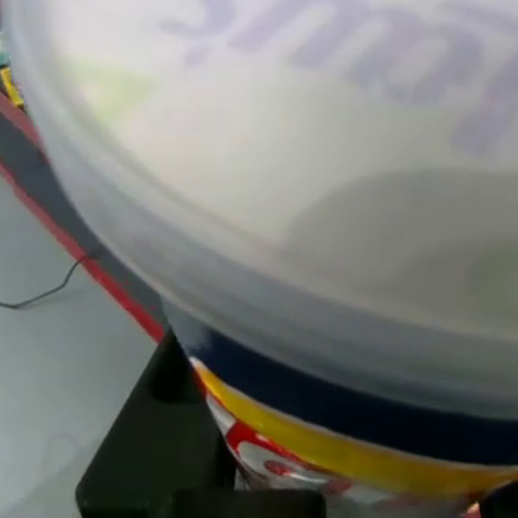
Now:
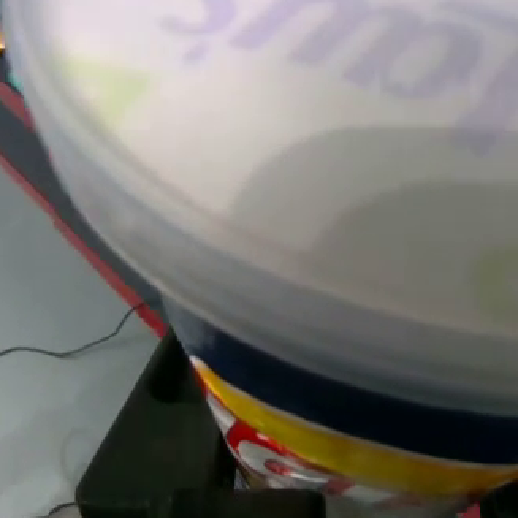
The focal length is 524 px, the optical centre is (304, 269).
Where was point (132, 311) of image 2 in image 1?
[77, 263]
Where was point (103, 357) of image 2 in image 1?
[51, 305]
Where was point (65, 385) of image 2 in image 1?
[16, 330]
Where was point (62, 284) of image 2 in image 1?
[18, 244]
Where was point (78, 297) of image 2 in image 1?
[32, 255]
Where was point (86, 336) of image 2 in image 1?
[37, 288]
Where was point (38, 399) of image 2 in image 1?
out of view
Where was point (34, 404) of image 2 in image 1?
out of view
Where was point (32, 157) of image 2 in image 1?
out of view
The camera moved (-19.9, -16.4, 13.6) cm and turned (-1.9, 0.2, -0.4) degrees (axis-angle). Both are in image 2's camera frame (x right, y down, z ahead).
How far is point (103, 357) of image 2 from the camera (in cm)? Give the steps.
Match in image 1: (51, 305)
Lens distortion: small
Without the rotation = (51, 305) rotated by (1.9, -0.2, 0.4) degrees = (49, 286)
Parallax in y = 286 - 357 = -71 px
Pixels from centre = 286 - 269 = 17 px
Depth = (focal length * move down - pixels from centre * move ahead) / parallax = (524 * (-16.4) - 17 * 13.6) / (-71) = (-8593.6 - 231.2) / (-71) = -8824.8 / (-71) = 124.3 cm
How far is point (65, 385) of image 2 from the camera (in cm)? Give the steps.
Match in image 1: (16, 330)
Lens distortion: small
Without the rotation = (16, 330) rotated by (1.9, -0.2, 0.4) degrees = (14, 311)
Parallax in y = 311 - 385 = -74 px
Pixels from centre = 311 - 269 = 42 px
Depth = (focal length * move down - pixels from centre * move ahead) / parallax = (524 * (-16.4) - 42 * 13.6) / (-74) = (-8593.6 - 571.2) / (-74) = -9164.8 / (-74) = 123.8 cm
